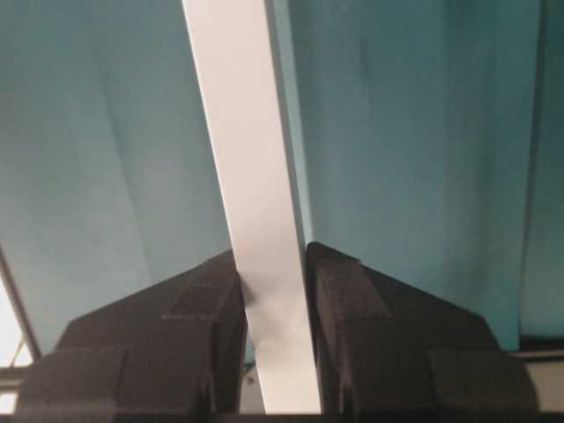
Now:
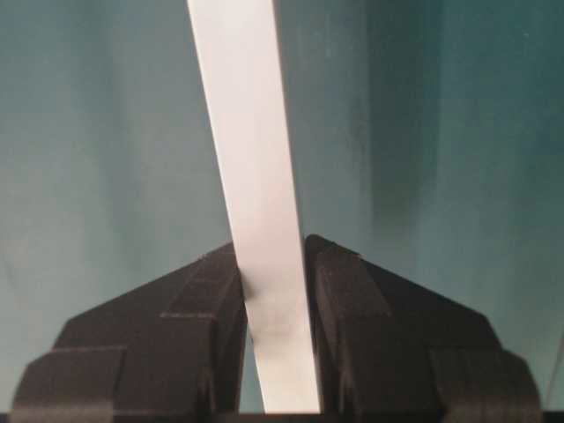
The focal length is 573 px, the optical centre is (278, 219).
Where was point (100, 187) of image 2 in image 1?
[196, 123]
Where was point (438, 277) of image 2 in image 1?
[431, 177]
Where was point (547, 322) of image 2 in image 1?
[513, 209]
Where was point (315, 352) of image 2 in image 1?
moved
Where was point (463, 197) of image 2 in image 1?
[441, 113]
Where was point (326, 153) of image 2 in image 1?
[348, 86]
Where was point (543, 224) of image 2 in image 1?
[499, 130]
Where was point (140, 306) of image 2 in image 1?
on the gripper
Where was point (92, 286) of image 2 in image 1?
[187, 201]
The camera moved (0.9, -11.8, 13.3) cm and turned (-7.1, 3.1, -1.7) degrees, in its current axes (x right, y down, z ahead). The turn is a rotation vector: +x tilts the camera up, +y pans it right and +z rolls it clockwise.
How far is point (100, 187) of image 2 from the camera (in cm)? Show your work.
Match in image 1: (196, 123)
Lens distortion: small
With the camera's turn undone = (196, 123) rotated by (7.1, -3.1, 1.7) degrees = (165, 44)
Shift in y = 44 - 187 = -143 px
Pixels from centre = 44 - 219 = -175 px
Depth = (focal length · move down - pixels from centre · move ahead) / shift = (573 · (-11.8) - (-175) · 13.3) / (-143) = (-6761.4 - (-2327.5)) / (-143) = -4433.9 / (-143) = 31.0 cm
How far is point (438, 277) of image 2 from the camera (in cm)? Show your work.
Match in image 1: (431, 177)
Lens distortion: small
With the camera's turn undone = (431, 177) rotated by (7.1, -3.1, 1.7) degrees = (403, 110)
Shift in y = 110 - 277 = -167 px
Pixels from centre = 110 - 219 = -109 px
Depth = (focal length · move down - pixels from centre · move ahead) / shift = (573 · (-11.8) - (-109) · 13.3) / (-167) = (-6761.4 - (-1449.7)) / (-167) = -5311.7 / (-167) = 31.8 cm
